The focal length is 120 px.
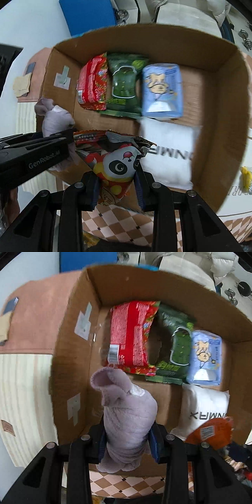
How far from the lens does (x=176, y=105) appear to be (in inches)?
7.07

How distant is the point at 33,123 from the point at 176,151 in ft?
1.545

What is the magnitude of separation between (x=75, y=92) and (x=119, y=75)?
13.9cm

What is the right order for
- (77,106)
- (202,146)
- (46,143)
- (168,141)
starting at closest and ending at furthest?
(46,143)
(168,141)
(202,146)
(77,106)

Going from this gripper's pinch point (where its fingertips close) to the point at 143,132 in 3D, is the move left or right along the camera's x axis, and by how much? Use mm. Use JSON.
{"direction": "right", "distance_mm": 37}

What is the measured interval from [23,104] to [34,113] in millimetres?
118

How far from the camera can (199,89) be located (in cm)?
19.8

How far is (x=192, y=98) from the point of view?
0.668ft

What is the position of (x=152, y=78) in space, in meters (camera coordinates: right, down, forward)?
(0.047, -0.084, 0.196)

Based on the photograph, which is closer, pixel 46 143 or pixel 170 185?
pixel 46 143

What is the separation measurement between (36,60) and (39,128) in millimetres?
422

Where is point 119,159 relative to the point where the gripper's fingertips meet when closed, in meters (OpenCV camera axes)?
(0.004, -0.016, -0.035)

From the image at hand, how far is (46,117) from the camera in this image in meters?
0.135

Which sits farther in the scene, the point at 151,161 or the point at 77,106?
the point at 77,106

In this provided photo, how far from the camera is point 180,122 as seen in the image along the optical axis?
0.214 metres

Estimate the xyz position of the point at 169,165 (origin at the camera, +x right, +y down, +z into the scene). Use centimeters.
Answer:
(6.8, 6.0, 16.6)

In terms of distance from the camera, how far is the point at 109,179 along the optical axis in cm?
8.7

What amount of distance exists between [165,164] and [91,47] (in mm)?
252

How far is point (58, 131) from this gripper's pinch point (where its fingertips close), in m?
0.091

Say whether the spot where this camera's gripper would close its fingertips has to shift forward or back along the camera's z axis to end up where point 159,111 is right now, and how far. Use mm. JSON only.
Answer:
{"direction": "forward", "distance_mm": 67}

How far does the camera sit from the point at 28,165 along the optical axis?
0.183 feet

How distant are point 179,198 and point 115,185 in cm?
5.2

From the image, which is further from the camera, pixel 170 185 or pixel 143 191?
pixel 170 185

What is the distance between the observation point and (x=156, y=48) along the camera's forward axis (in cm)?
17.5

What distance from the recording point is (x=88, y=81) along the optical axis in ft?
0.705

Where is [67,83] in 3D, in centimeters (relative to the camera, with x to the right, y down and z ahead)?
(-13.5, -10.2, 24.4)

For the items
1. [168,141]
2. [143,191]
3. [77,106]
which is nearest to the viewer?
[143,191]
